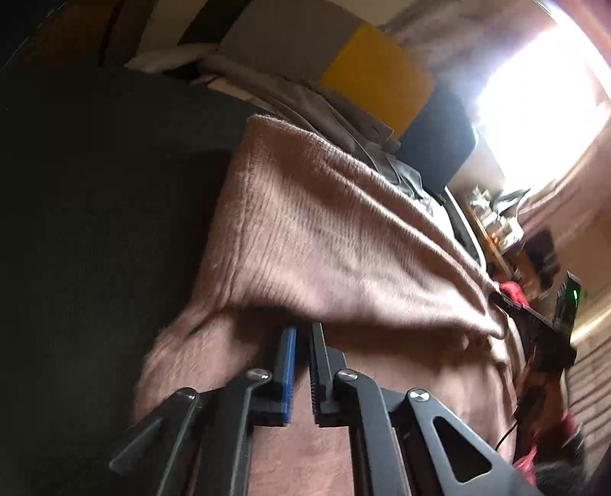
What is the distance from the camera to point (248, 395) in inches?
2.62

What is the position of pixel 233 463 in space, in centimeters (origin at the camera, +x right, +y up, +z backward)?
(-1.6, -4.7, -4.0)

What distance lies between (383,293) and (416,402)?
9.6cm

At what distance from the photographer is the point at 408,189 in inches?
24.21

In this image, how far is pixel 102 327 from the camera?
0.083 metres

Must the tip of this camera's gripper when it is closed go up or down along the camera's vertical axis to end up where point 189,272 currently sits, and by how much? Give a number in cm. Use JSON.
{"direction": "up", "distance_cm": 3.1}

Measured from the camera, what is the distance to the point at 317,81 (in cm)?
56.3

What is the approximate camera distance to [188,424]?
0.177ft

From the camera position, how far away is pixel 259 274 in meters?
0.118

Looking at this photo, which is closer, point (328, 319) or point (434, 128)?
point (328, 319)

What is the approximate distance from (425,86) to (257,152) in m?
0.843

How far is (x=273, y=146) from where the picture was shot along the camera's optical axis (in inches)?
5.85

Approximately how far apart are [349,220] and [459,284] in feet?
0.459

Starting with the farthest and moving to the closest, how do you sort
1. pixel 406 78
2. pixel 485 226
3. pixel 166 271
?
pixel 485 226 > pixel 406 78 > pixel 166 271

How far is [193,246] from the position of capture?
0.444ft

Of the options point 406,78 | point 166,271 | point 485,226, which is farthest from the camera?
point 485,226

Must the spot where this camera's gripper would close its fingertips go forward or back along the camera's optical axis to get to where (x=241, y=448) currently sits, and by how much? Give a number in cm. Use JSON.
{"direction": "back", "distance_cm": 8.4}

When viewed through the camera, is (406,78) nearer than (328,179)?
No

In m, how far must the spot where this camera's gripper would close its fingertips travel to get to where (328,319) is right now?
0.017

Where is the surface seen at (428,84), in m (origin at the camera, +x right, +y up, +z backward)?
(0.454, 0.647, -0.555)

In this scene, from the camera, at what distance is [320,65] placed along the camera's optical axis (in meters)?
0.526

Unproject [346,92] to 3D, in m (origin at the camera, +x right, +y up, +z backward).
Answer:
(0.145, 0.554, -0.591)

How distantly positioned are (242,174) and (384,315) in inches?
5.03

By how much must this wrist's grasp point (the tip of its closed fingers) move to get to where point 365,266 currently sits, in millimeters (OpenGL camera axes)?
(44, 34, -25)

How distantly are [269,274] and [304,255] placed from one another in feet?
0.090

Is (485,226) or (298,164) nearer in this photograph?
(298,164)

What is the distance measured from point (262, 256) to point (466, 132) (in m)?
1.062
